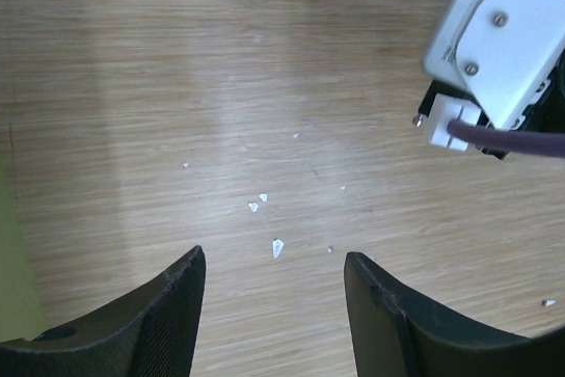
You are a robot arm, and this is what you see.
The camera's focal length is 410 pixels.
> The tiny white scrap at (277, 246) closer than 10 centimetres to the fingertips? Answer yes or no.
no
